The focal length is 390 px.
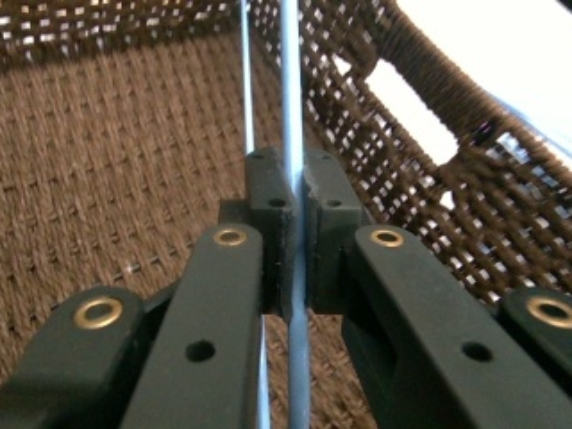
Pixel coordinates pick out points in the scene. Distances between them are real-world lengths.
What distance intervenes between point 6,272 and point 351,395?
0.643 feet

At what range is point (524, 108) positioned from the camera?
1.424 feet

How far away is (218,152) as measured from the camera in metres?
0.272

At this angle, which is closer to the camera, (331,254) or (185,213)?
(331,254)

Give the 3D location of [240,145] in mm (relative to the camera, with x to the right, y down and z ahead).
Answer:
(-34, -50, 280)

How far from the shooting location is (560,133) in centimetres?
43.0

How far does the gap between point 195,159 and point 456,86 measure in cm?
16.4

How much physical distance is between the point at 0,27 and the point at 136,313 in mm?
278

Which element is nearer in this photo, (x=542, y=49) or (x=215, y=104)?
(x=215, y=104)

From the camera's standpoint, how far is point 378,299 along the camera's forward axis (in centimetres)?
7.0

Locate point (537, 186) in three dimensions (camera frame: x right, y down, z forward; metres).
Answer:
(0.125, -0.014, 0.202)

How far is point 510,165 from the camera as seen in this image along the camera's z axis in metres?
0.208

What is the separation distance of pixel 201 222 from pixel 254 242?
0.556ft

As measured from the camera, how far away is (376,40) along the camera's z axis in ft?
0.807

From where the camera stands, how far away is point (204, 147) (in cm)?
26.9

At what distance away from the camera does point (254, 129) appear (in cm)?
29.3

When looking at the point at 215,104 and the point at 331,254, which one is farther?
the point at 215,104
